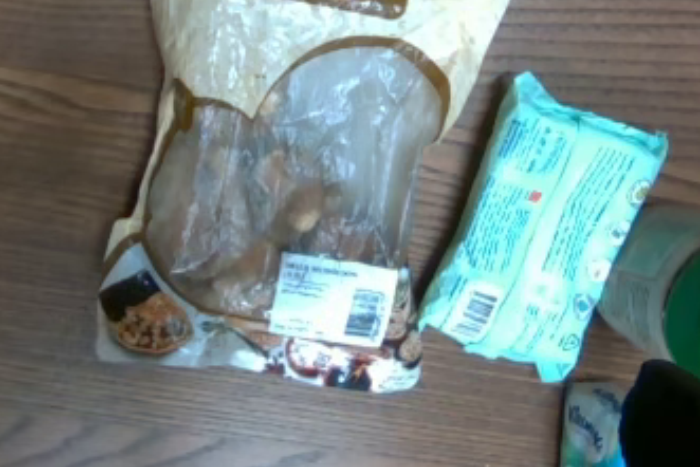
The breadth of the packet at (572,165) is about 7 centimeters.
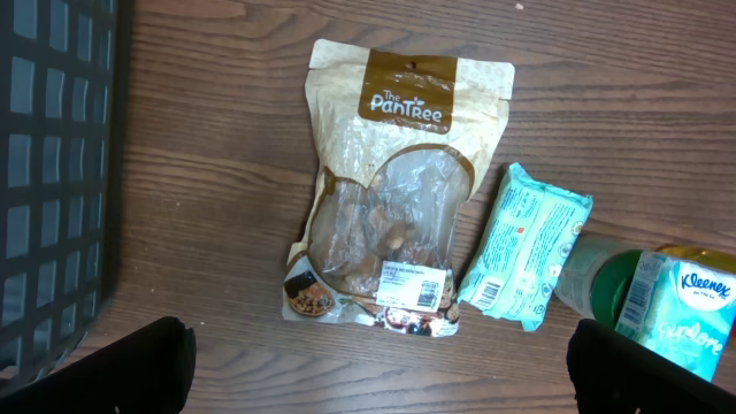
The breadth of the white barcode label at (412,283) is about 5 centimeters.
